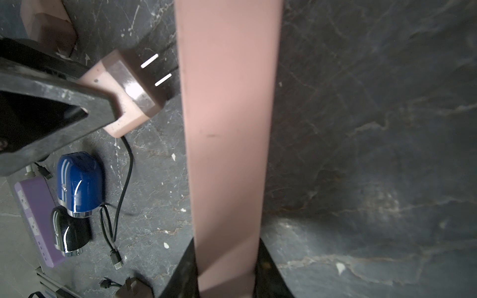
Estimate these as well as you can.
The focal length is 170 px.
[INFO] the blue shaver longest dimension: 0.073 m
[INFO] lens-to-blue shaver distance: 0.185 m
